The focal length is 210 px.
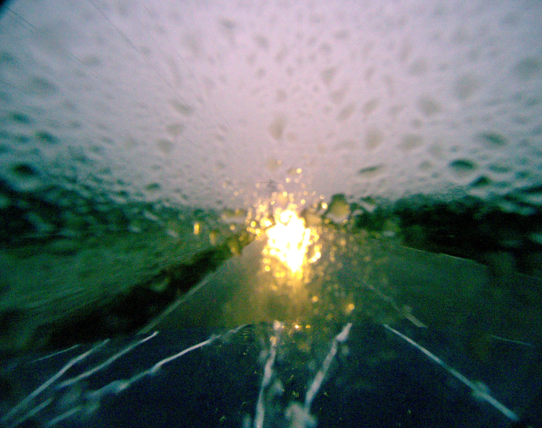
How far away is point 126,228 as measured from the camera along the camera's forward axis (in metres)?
82.6

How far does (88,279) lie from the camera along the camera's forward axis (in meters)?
17.5

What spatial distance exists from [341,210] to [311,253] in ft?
122

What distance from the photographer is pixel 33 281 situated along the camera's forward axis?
1719 centimetres

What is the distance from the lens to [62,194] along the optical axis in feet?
179

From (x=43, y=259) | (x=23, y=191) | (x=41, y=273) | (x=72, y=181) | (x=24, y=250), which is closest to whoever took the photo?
(x=41, y=273)

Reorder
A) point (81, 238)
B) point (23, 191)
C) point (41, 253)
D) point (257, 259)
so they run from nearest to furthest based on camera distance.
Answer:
point (257, 259) → point (41, 253) → point (23, 191) → point (81, 238)

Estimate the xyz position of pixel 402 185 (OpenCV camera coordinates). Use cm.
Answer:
(136, -29, 206)

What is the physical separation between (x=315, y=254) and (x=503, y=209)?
18957 millimetres

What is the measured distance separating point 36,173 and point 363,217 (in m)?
78.9

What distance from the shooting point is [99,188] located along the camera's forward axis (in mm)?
61821

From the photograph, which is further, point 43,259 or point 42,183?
point 42,183

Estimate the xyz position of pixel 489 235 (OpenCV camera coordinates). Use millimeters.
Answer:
(16829, 1674, 14952)

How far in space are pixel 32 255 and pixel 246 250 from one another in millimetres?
35133

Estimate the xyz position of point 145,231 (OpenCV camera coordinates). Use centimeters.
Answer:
(-4132, 608, 7090)

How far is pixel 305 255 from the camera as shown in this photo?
8752 mm

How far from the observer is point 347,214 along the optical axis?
141 feet

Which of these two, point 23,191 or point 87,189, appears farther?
point 87,189

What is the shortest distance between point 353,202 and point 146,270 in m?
38.8

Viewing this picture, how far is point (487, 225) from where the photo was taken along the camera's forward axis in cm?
1607

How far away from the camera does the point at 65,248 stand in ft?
114

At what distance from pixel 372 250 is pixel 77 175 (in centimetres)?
7553
